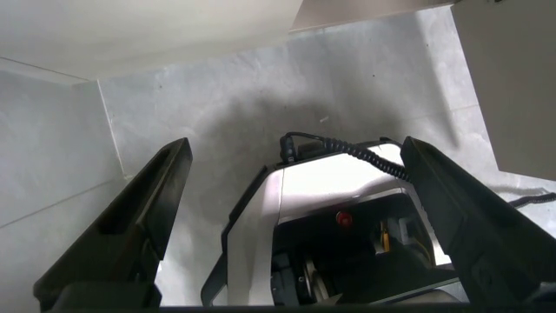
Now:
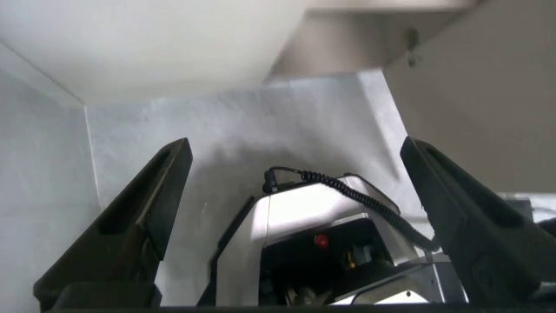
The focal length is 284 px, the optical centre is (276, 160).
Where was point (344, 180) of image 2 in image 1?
[377, 149]
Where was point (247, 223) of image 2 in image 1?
[258, 198]
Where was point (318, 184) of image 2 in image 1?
[343, 155]
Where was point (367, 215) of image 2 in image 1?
[403, 190]
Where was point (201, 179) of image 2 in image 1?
[219, 140]
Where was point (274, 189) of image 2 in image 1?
[291, 160]
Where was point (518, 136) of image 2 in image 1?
out of view
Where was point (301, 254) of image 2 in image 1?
[320, 232]
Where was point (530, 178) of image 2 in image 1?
out of view
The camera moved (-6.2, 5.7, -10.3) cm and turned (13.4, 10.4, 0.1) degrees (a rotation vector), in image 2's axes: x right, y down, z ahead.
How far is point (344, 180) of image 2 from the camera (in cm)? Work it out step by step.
Same point in image 1: (377, 149)
Lens distortion: small
With the camera's turn undone = (377, 149) rotated by (-13.4, -10.4, -0.1) degrees = (323, 215)
Parallax in y = 215 - 180 = 35 px
Pixels from centre = 215 - 160 = 55 px
Depth = (focal length · move down - pixels from centre · move ahead) / parallax = (284 · 5.7 - 55 · (-10.3)) / 35 = (1618.8 - (-566.5)) / 35 = 2185.3 / 35 = 62.4 cm
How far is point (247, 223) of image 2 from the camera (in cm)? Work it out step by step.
Same point in image 1: (258, 198)
Lens distortion: small
With the camera's turn undone = (258, 198) rotated by (-13.4, -10.4, -0.1) degrees = (202, 272)
Parallax in y = 272 - 223 = 49 px
Pixels from centre = 272 - 160 = 112 px
Depth = (focal length · move down - pixels from centre · move ahead) / parallax = (284 · 5.7 - 112 · (-10.3)) / 49 = (1618.8 - (-1153.6)) / 49 = 2772.4 / 49 = 56.6 cm
